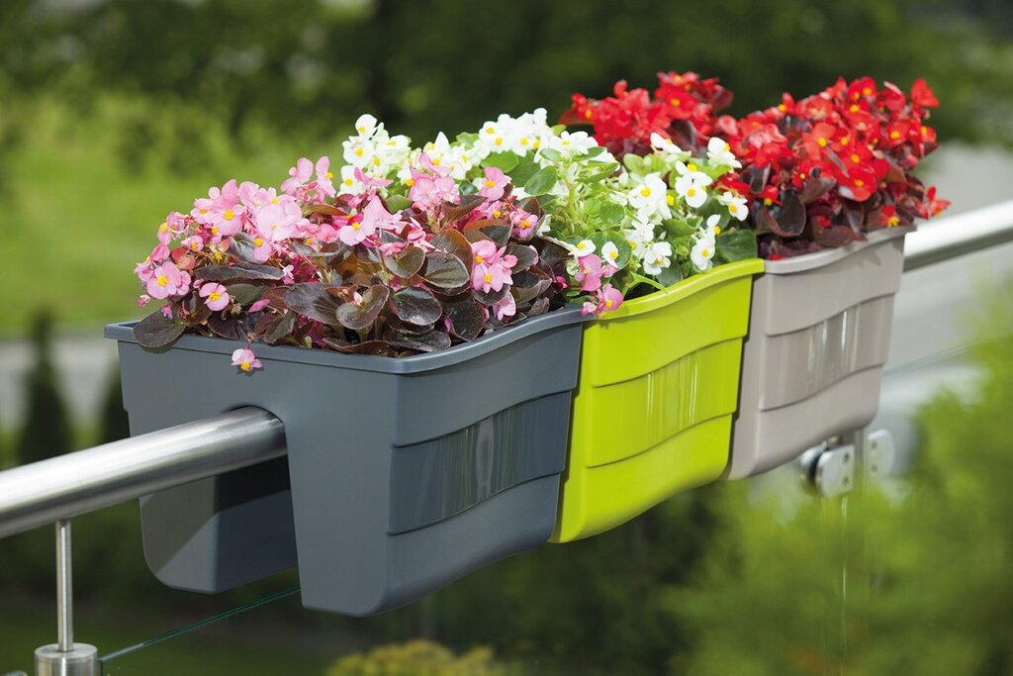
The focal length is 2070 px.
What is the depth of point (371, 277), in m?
1.631
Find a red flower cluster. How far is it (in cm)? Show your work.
Pixel: (834, 164)
Opposite edges: (741, 191), (935, 134)
Apparent span = √((935 - 741)² + (191 - 134)²) = 202 px
Physical span ≈ 21.0 cm
Depth = focal length · physical span / apparent span = 2070 · 21.0 / 202 = 215.2 cm
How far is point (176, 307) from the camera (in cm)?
164.1
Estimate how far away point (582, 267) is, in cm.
176.4
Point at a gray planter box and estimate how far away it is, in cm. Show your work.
Pixel: (361, 462)
Opposite edges: (141, 503), (567, 434)
Apparent span = √((567 - 141)² + (503 - 434)²) = 432 px
Physical span ≈ 34.4 cm
Depth = focal length · physical span / apparent span = 2070 · 34.4 / 432 = 164.8 cm
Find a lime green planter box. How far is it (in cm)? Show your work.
Pixel: (655, 398)
Opposite edges: (578, 538), (727, 264)
Apparent span = √((727 - 578)² + (538 - 264)²) = 312 px
Physical span ≈ 28.5 cm
Depth = focal length · physical span / apparent span = 2070 · 28.5 / 312 = 189.1 cm
